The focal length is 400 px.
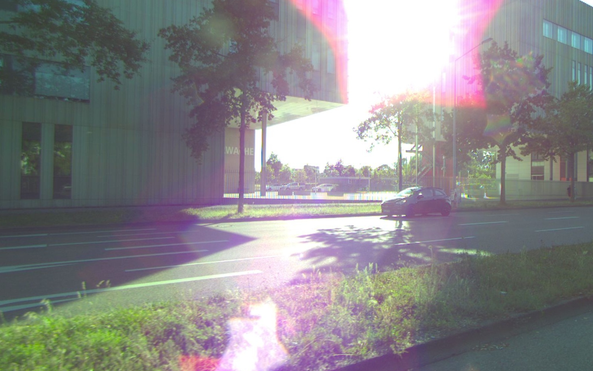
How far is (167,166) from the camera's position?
940 inches

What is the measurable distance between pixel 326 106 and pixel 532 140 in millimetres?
17834

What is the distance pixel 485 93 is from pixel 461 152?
13.3 feet

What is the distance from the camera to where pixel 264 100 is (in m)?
20.5

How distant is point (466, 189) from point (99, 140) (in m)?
30.1

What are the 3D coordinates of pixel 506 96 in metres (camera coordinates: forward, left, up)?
(27.19, -14.98, 6.07)

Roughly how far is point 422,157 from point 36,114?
4688 centimetres

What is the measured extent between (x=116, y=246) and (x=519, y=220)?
13836mm

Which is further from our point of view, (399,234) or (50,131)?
(50,131)

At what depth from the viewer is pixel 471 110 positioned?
25675 mm

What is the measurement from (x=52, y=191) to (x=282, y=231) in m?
15.3

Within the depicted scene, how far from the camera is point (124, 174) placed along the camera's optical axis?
900 inches

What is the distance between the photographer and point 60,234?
469 inches

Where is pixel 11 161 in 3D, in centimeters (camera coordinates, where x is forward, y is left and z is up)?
(2053, 1376, 115)

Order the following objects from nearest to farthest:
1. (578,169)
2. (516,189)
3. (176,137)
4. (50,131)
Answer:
1. (50,131)
2. (176,137)
3. (516,189)
4. (578,169)

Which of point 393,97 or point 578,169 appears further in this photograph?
point 578,169

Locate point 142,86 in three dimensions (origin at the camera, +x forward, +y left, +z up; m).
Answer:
(23.22, 8.64, 5.36)

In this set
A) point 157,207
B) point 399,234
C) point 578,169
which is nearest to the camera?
point 399,234

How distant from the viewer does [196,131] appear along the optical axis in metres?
18.9

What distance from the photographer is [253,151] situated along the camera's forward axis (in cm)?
4581

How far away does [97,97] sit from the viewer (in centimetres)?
2219

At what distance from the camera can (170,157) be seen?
24.0 m

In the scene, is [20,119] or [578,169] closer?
[20,119]
